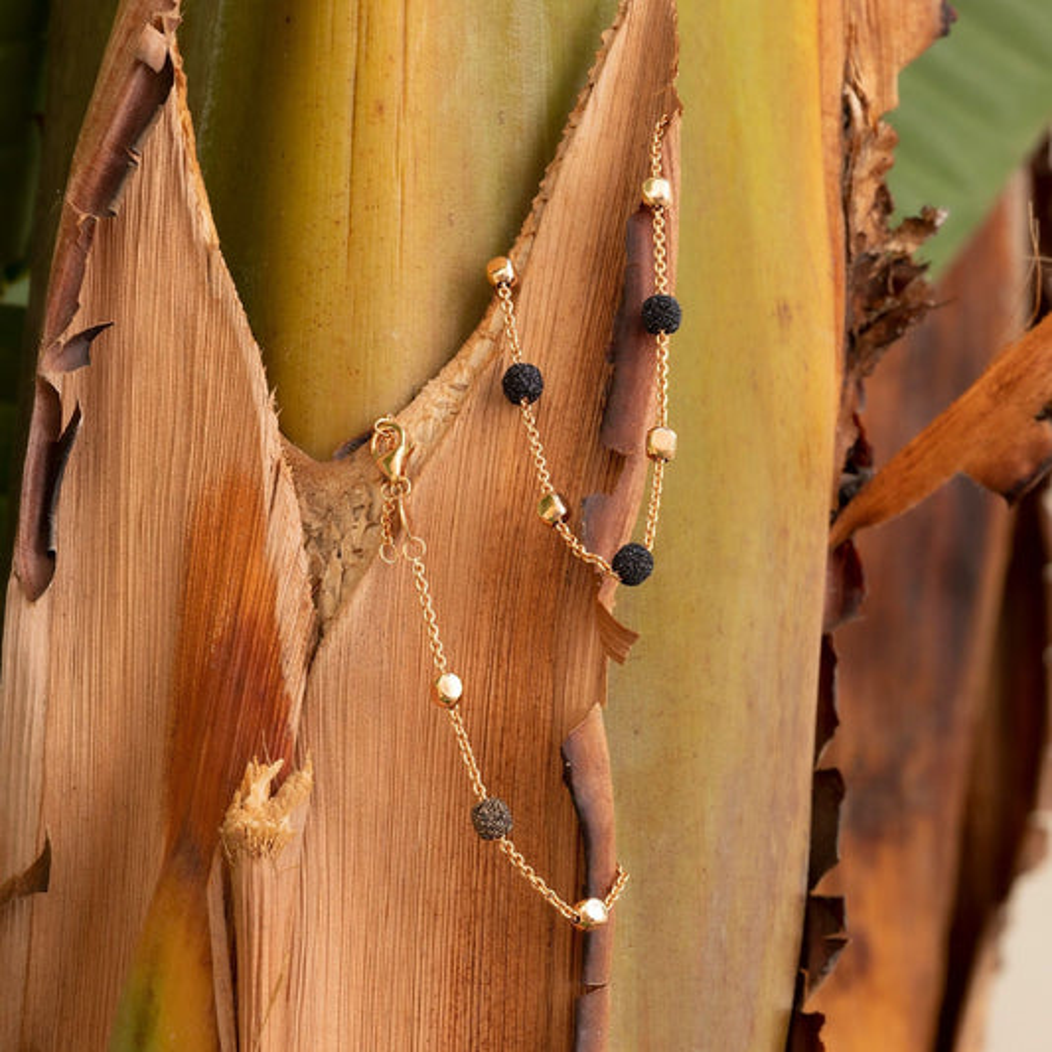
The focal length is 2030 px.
Prompt: Distance of the metal jewelry clasp @ (389,449) relative to the peeling bark strip @ (109,150)?
Response: It's about 7.3 centimetres.

Prompt: i need the depth for the metal jewelry clasp @ (389,449)
Response: About 36.1 centimetres from the camera.

Prompt: What's the camera depth reading for pixel (693,818)?
Response: 39.2 centimetres or so.

Prompt: farther from camera: pixel (908,277) or pixel (72,559)?
Response: Pixel (908,277) sits farther back.

Prompt: Where along the depth axis is the peeling bark strip @ (109,150), counting from the camera?
Response: Approximately 36.3 centimetres.

Prompt: Please give distance of pixel (72,559) from the gold chain necklace @ (547,508).
Response: Approximately 9.1 centimetres.

Prompt: How far is the gold chain necklace @ (547,508) from where the picture was taken?
Response: 35.8 centimetres.

